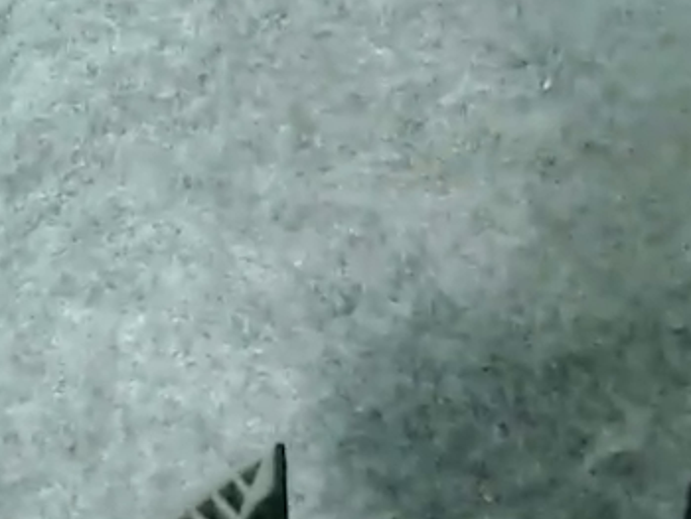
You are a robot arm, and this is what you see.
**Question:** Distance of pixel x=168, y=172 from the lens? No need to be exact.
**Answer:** Estimated at 0.14 metres.

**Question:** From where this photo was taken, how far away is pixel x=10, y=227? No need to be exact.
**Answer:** The camera is 0.15 metres from pixel x=10, y=227.

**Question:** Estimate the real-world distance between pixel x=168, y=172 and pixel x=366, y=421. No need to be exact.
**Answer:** Best guess: 0.05 metres.

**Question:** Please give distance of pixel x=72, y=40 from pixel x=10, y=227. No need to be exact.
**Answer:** About 0.03 metres, straight-line.

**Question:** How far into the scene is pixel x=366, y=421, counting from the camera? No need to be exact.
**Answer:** 0.13 metres.

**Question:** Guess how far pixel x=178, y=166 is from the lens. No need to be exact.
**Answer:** It's 0.14 metres away.

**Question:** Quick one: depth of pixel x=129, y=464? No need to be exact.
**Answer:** Looks like 0.14 metres.

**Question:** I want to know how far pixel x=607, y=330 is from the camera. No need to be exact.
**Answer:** Looks like 0.13 metres.

